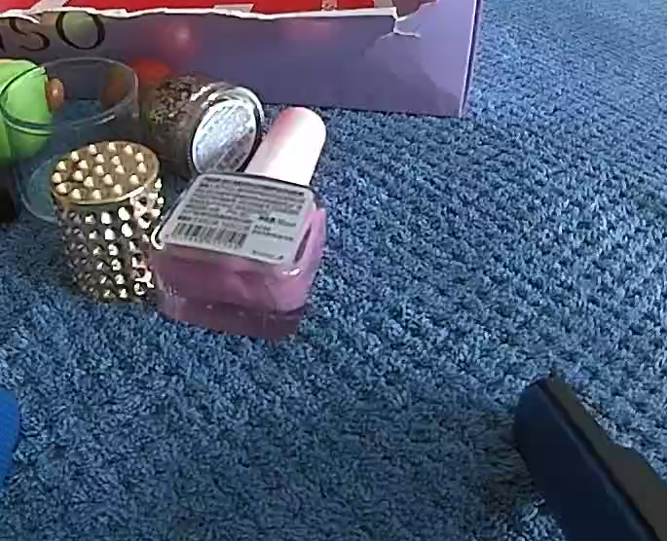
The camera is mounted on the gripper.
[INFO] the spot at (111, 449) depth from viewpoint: 11 centimetres
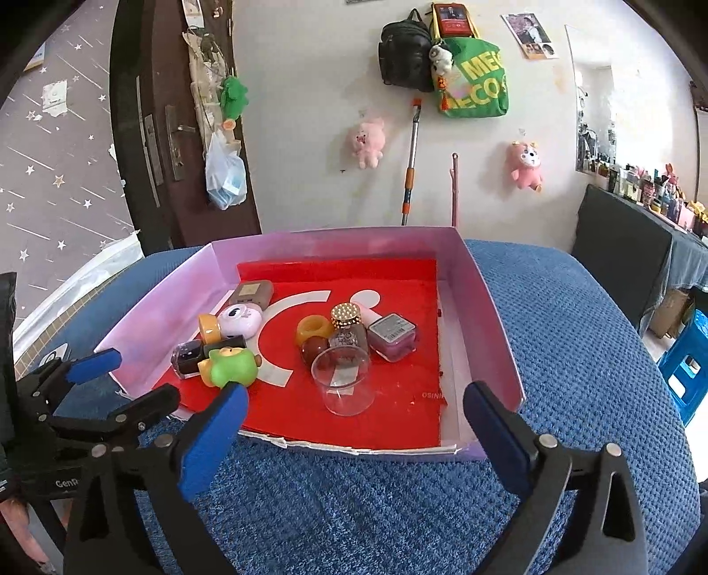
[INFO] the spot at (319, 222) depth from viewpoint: 142 centimetres
